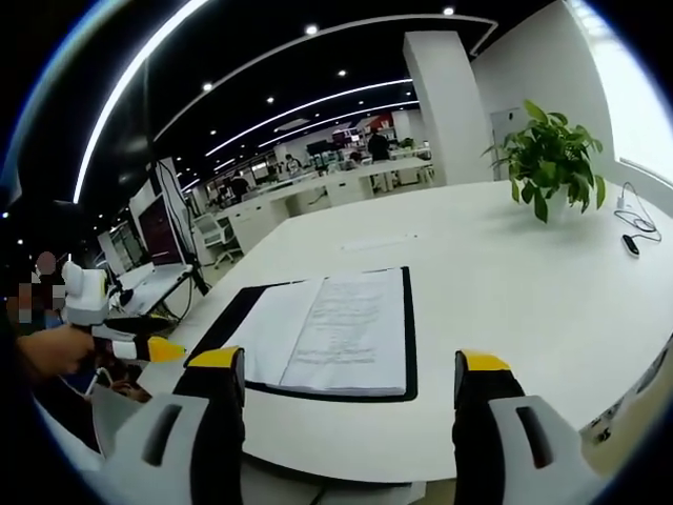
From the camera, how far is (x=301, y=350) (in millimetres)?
345

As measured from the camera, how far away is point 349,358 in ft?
1.005

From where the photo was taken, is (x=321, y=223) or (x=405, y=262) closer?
(x=405, y=262)

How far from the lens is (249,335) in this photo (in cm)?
42.1

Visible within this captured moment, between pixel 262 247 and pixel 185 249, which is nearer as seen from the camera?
pixel 185 249

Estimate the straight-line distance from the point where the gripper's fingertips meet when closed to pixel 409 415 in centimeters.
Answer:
16.9

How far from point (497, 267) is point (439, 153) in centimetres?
261.0

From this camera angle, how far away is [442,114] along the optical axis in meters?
2.104

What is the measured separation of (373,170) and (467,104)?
1.557 meters

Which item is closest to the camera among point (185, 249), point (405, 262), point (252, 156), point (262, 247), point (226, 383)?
point (226, 383)

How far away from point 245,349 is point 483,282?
48.5 cm

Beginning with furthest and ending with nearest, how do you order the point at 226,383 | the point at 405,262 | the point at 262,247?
the point at 262,247
the point at 405,262
the point at 226,383

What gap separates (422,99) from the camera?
2.294m

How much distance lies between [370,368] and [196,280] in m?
0.758

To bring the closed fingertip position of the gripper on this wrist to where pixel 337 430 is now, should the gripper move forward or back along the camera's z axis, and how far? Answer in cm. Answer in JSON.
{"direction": "forward", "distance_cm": 8.9}

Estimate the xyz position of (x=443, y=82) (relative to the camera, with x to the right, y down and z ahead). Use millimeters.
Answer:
(1192, -2140, 1880)

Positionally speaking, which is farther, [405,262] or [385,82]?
[385,82]

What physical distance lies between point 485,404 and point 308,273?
56.4cm

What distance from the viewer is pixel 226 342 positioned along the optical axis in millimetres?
417

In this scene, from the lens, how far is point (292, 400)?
26.9 centimetres

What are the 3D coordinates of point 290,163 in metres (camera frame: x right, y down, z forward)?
(-1.495, -2.584, 5.570)

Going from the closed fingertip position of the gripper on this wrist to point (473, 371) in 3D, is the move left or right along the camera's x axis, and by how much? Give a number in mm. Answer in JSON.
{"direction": "right", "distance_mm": 77}

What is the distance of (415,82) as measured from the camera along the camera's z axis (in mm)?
2252

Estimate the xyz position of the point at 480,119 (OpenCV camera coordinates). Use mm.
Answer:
(1705, -1757, 2026)

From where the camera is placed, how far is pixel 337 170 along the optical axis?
3568mm

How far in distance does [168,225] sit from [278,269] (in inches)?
15.19

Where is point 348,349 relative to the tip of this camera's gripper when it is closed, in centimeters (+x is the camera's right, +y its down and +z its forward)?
(0.1, 8.0, 19.7)
